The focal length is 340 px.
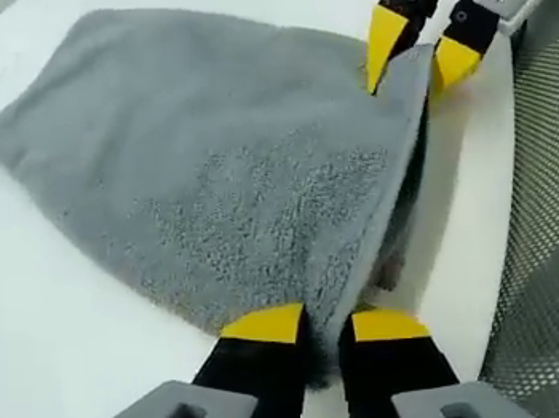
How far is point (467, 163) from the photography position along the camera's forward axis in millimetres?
153

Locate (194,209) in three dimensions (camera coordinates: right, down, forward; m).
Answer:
(-0.041, 0.001, 0.158)

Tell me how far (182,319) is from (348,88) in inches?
5.86

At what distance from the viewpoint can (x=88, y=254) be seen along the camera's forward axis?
16.8 cm

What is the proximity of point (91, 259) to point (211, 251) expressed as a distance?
0.080 meters

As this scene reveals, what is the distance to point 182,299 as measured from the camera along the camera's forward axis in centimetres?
14.0

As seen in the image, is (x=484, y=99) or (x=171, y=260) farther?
(x=484, y=99)

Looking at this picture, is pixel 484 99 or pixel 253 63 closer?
pixel 484 99

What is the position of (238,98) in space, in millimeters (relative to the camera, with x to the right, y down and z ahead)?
(-25, -64, 190)

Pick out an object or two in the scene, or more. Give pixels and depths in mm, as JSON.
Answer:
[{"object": "grey terry towel", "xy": [206, 155], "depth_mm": 172}]

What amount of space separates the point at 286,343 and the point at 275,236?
2.28 inches

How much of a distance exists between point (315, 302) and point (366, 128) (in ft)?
0.292

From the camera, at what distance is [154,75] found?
0.219 metres

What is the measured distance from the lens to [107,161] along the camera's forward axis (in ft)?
0.608

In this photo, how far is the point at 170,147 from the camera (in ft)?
0.590

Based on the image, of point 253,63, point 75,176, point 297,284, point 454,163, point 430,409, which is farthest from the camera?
point 253,63

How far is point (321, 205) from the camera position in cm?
14.2

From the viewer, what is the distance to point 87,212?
0.560 ft
